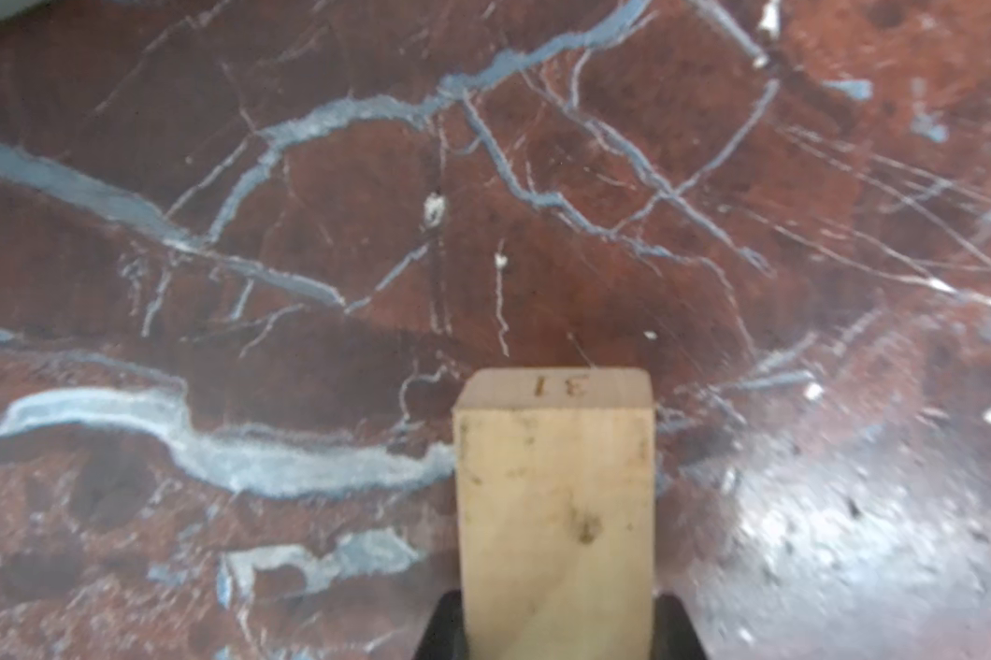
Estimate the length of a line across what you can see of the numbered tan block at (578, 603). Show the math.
Physical size ~ 2.4 cm
Edge pixels: (464, 605), (650, 603)
Size in the image = sqrt((650 - 464)**2 + (605 - 603)**2) = 186 px
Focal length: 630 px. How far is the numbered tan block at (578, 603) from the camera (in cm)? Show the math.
Distance from the camera = focal length * physical size / size in the image = 630 * 2.4 / 186 = 8.1 cm
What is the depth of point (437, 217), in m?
0.10
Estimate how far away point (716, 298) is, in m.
0.10
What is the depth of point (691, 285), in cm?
10.3
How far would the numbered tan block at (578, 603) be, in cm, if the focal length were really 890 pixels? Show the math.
Distance from the camera = focal length * physical size / size in the image = 890 * 2.4 / 186 = 11.5 cm
